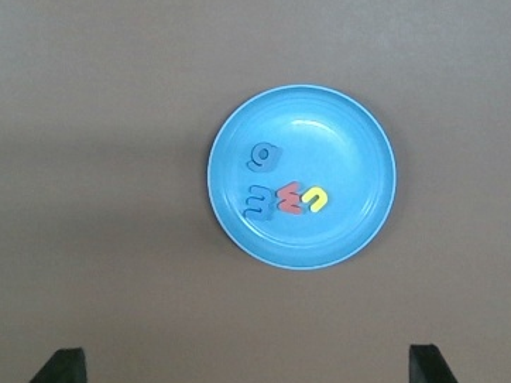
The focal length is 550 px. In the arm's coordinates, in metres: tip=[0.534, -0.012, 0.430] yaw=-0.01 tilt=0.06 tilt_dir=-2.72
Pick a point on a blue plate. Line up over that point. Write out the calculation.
Blue plate: at (302, 160)
Where the gripper would land: (291, 155)
Offset right in the picture ≈ 0.011 m
Offset up in the picture ≈ -0.005 m
Picture right, in the arm's axes = (cos(yaw), sin(yaw)) = (cos(-0.01), sin(-0.01)) = (1.000, -0.010)
Picture up, in the arm's axes = (-sin(yaw), cos(yaw)) = (0.010, 1.000)
Move = offset right × picture right + offset up × picture up = 0.011 × (1.000, -0.010) + (-0.005) × (0.010, 1.000) = (0.011, -0.005) m
Target = tip + move = (0.534, -0.012) + (0.011, -0.005) = (0.545, -0.017) m
Length of the move = √(0.011² + (-0.005)²) = 0.012 m
Lined up before the move (within 0.02 m)? 0.012 < 0.02, so yes
